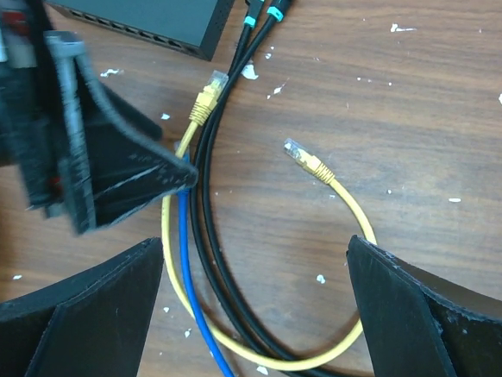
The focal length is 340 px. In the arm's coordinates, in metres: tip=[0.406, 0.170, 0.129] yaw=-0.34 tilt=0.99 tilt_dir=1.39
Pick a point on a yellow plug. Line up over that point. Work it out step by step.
Yellow plug: at (308, 161)
Going straight down, the gripper lands at: (288, 240)
Gap right in the image ≈ 0.016 m
Gap up in the image ≈ 0.057 m
Image right, in the arm's axes = (cos(yaw), sin(yaw)) = (cos(-0.34), sin(-0.34)) = (0.943, -0.333)
Image up, in the arm's axes = (-sin(yaw), cos(yaw)) = (0.333, 0.943)
Move = gap right * image right + gap up * image up = 0.016 * (0.943, -0.333) + 0.057 * (0.333, 0.943) = (0.034, 0.048) m
New position = tip + move = (0.406, 0.170) + (0.034, 0.048) = (0.440, 0.218) m
Length of the move = sqrt(0.034^2 + 0.048^2) = 0.059 m
Lined up already (within 0.02 m)? 0.059 >= 0.02, so no
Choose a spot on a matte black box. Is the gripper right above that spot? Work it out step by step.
Matte black box: at (184, 20)
Going straight down, the gripper lands at: (288, 240)
Gap right in the image ≈ -0.075 m
Gap up in the image ≈ 0.168 m
Image right, in the arm's axes = (cos(yaw), sin(yaw)) = (cos(-0.34), sin(-0.34)) = (0.943, -0.333)
Image up, in the arm's axes = (-sin(yaw), cos(yaw)) = (0.333, 0.943)
Move = gap right * image right + gap up * image up = -0.075 * (0.943, -0.333) + 0.168 * (0.333, 0.943) = (-0.015, 0.183) m
New position = tip + move = (0.406, 0.170) + (-0.015, 0.183) = (0.391, 0.353) m
Length of the move = sqrt((-0.015)^2 + 0.183^2) = 0.184 m
Lined up (within 0.02 m)? 0.184 >= 0.02, so no
